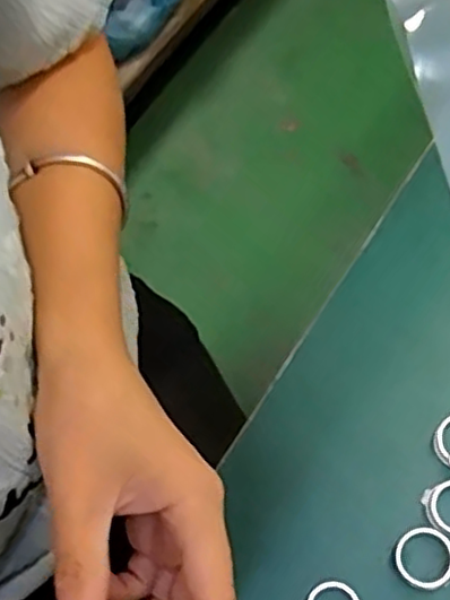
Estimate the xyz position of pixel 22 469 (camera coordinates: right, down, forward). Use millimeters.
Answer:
(-75, 63, 272)

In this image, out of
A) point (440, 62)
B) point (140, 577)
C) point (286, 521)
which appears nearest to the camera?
point (140, 577)

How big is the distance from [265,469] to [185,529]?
0.105 meters

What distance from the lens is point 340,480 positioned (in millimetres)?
344

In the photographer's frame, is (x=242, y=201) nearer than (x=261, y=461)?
No

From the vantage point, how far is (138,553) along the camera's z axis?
0.957ft

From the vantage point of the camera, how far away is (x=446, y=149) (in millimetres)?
416

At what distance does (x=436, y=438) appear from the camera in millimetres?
343

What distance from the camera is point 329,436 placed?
35.4 cm

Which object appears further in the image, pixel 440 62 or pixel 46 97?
pixel 440 62

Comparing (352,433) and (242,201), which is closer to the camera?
(352,433)

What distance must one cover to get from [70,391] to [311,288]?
1.016 metres

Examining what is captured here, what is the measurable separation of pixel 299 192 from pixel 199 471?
44.68 inches

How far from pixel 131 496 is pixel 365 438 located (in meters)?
0.142

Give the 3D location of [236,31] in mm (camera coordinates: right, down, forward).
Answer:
(28, -553, 1577)

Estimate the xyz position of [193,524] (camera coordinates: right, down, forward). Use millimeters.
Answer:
(-11, 79, 249)

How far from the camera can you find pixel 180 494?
252mm

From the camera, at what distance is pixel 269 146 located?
4.703 ft

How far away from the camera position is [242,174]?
1.407 m

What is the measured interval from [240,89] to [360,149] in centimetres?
30.6

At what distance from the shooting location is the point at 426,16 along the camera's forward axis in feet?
1.464

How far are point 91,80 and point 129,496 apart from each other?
22.3 centimetres

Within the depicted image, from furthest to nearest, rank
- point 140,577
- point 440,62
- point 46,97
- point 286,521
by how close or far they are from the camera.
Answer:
1. point 440,62
2. point 46,97
3. point 286,521
4. point 140,577
